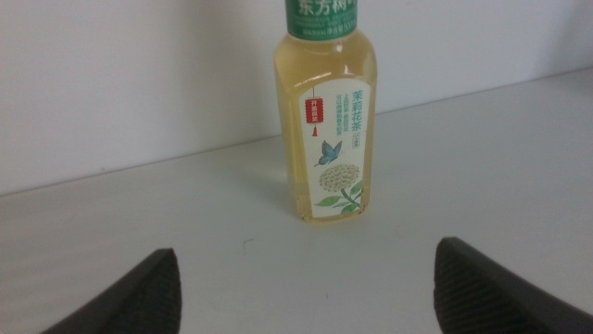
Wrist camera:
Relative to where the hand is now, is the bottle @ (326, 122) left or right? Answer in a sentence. For the bottle @ (326, 122), it's right.
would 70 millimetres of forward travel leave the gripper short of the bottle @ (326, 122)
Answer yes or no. yes
